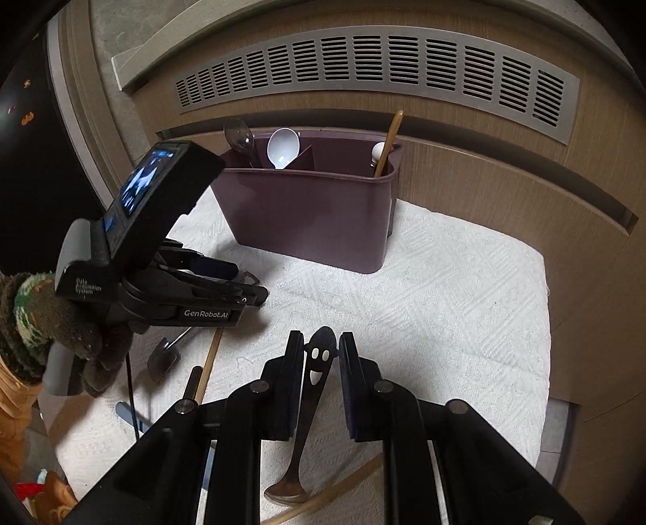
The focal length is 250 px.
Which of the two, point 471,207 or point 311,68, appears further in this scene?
point 471,207

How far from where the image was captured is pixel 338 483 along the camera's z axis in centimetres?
12.6

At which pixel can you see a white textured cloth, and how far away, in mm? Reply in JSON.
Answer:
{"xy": [444, 303], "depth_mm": 206}

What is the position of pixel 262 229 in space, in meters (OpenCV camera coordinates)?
(-0.061, -0.045, 0.248)

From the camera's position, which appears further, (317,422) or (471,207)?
(471,207)

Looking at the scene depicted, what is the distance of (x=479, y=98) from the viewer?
157 millimetres

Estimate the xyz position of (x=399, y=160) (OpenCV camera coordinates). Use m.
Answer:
(0.061, -0.089, 0.173)

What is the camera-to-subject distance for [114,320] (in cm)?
10.3

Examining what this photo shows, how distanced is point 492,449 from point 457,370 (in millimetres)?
140

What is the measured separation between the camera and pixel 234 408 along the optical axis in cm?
6.5

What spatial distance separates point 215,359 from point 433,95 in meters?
0.33

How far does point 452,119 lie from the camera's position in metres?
0.19

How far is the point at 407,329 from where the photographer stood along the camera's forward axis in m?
0.20

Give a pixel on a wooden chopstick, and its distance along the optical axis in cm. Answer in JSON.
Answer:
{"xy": [210, 363], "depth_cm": 19.4}

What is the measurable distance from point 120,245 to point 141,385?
0.17m

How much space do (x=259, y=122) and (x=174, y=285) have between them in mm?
298

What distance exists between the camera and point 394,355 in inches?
7.24

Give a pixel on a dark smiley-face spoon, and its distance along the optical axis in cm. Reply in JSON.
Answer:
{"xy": [315, 363], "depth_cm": 12.6}

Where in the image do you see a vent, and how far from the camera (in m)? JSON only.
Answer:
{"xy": [363, 72], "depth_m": 0.196}

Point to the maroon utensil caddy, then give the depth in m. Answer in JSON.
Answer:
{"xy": [315, 218], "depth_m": 0.207}

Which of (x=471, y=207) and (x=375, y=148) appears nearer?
(x=375, y=148)

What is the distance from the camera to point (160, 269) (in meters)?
0.13

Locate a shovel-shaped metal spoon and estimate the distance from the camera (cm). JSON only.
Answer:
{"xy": [163, 359], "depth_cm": 19.8}
